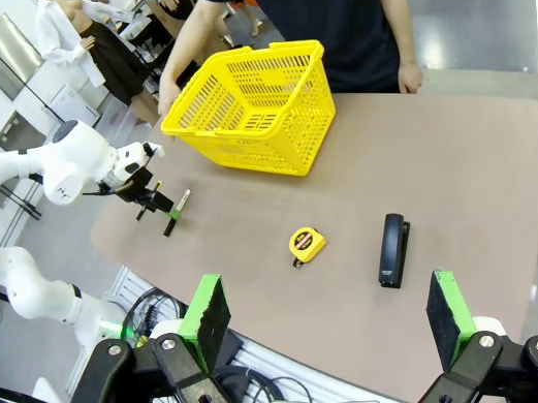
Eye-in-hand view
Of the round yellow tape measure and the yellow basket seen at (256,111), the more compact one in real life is the round yellow tape measure.
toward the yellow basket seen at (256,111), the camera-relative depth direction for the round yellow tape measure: farther
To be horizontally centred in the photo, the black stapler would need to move left.
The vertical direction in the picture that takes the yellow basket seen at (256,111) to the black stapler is down.
